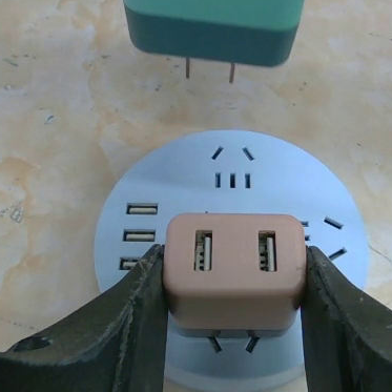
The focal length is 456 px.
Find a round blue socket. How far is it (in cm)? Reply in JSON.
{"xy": [235, 171], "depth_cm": 19.4}
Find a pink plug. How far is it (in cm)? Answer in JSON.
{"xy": [235, 267], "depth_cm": 12.4}
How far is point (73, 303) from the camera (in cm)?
19.2
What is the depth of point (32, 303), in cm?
19.1
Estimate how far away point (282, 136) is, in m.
0.245
